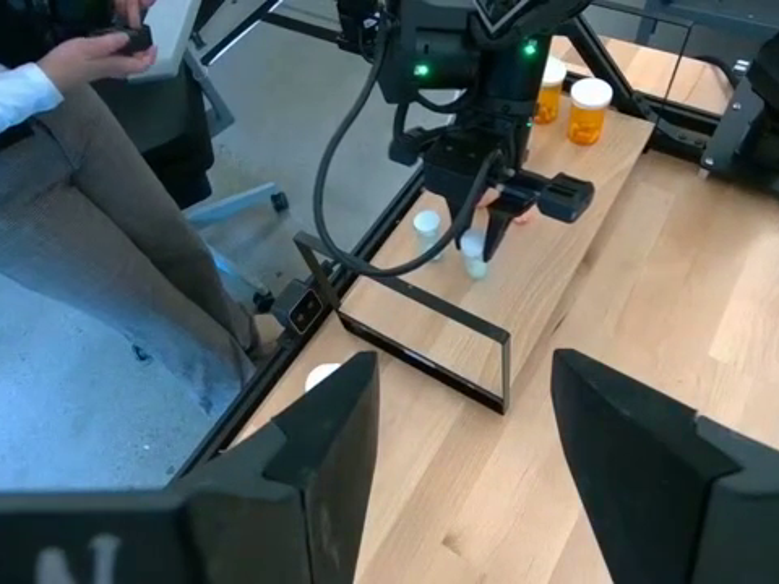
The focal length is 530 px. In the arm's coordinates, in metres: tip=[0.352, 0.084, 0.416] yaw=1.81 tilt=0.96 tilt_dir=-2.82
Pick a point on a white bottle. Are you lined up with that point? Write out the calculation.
White bottle: pixel (466, 250)
Going straight down, the gripper lands at: (485, 574)
Offset right in the picture ~ -0.001 m
Offset up in the picture ~ 0.268 m
Picture right, in the arm's axes = (cos(yaw), sin(yaw)) = (cos(1.81), sin(1.81)) = (-0.237, 0.972)
Picture up, in the arm's axes = (-sin(yaw), cos(yaw)) = (-0.972, -0.237)
Move = offset right * picture right + offset up * picture up = -0.001 * (-0.237, 0.972) + 0.268 * (-0.972, -0.237) = (-0.260, -0.064) m
Target = tip + move = (0.352, 0.084) + (-0.260, -0.064) = (0.092, 0.020) m
Length of the move = sqrt((-0.260)**2 + (-0.064)**2) = 0.268 m
Lined up (within 0.02 m)? 0.268 >= 0.02, so no
